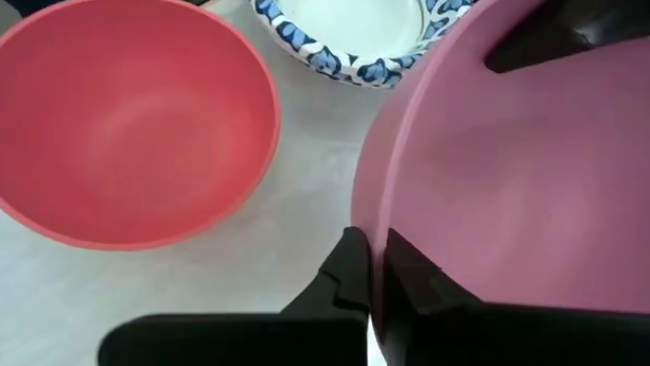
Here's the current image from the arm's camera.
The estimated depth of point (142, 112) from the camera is 238 mm.
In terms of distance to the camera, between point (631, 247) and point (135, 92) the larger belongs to point (135, 92).
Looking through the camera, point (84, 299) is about 210 mm away.
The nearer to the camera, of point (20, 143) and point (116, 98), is point (20, 143).
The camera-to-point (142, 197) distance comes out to 224 mm.
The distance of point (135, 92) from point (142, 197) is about 73 mm.
